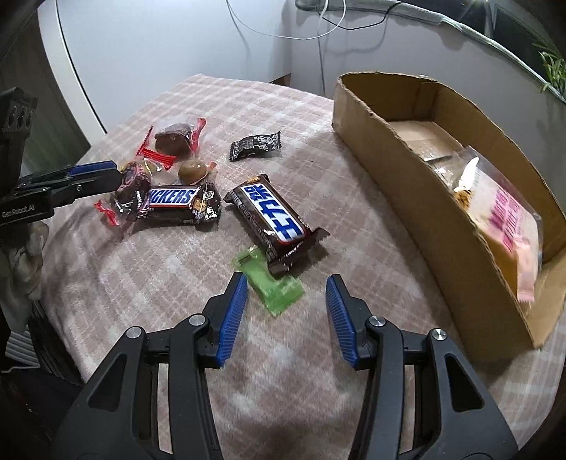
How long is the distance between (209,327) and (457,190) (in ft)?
0.538

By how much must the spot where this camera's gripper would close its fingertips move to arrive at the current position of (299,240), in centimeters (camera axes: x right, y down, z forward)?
(0.8, -2.6, 0.1)

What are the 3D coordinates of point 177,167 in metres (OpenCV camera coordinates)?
(-0.110, -0.058, 0.200)

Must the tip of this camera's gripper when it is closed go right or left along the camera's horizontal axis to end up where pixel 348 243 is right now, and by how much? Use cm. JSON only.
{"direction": "right", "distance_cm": 4.3}

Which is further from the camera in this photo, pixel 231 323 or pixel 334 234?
pixel 334 234

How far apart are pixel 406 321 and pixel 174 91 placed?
48.9 cm

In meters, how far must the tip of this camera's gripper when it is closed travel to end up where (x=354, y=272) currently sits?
0.044

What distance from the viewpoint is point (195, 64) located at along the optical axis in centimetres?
37.5

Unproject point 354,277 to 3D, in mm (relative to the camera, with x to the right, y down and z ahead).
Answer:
(45, 34, 131)

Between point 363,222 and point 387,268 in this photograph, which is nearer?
point 387,268

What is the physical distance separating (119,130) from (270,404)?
43.6 centimetres

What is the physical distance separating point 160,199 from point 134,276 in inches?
2.50

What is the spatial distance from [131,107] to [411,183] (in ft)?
1.592

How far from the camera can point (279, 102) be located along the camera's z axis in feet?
0.839

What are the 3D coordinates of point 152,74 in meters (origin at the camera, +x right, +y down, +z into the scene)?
(-0.271, -0.308, 0.308)

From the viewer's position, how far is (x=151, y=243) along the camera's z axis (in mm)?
150

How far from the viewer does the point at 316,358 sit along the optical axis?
0.104m

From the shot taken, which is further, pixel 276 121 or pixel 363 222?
pixel 276 121

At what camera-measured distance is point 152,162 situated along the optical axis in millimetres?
176

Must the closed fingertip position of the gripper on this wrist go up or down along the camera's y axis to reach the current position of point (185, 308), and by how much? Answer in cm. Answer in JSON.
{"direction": "down", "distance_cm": 1.8}

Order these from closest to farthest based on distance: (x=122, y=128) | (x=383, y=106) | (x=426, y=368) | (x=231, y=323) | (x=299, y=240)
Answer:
1. (x=426, y=368)
2. (x=231, y=323)
3. (x=299, y=240)
4. (x=383, y=106)
5. (x=122, y=128)

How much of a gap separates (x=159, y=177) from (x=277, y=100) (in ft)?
0.597

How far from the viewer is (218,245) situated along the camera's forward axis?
14.7cm

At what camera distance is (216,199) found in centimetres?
16.4

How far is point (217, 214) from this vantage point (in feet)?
0.517

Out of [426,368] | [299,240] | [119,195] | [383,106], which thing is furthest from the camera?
[383,106]

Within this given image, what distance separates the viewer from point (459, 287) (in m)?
0.094
